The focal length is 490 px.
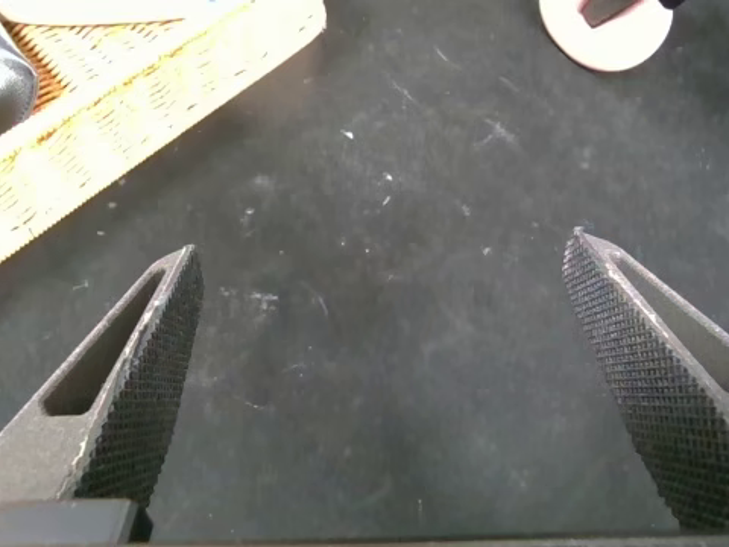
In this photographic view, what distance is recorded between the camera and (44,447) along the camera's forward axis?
64 millimetres

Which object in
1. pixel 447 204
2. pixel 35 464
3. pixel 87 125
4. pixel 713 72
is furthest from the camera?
pixel 713 72

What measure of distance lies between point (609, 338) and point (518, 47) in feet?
0.978

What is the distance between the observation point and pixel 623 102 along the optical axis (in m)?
0.337

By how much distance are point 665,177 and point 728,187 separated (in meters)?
0.042

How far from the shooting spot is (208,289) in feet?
0.865

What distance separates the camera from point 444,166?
30.4cm

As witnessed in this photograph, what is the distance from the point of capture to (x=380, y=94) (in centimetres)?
31.7

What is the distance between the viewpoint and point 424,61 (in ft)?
1.085

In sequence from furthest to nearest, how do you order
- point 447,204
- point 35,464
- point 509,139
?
point 509,139 → point 447,204 → point 35,464

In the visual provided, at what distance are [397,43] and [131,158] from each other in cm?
19.0

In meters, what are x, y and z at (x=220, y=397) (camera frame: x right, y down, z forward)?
(-0.073, 0.063, 0.245)

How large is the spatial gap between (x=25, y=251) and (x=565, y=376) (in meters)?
0.303

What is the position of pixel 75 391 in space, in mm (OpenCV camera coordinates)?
(-46, 19, 75)

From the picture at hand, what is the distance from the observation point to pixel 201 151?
292 mm

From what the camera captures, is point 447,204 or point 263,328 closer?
point 263,328

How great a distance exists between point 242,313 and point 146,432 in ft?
0.593

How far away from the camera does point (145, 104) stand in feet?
0.838

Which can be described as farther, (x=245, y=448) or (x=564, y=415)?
(x=564, y=415)

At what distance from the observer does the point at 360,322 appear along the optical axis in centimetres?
26.5

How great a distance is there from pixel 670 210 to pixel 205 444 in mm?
305

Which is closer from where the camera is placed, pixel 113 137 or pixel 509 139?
pixel 113 137

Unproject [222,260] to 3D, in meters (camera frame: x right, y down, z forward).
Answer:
(-0.079, -0.007, 0.270)
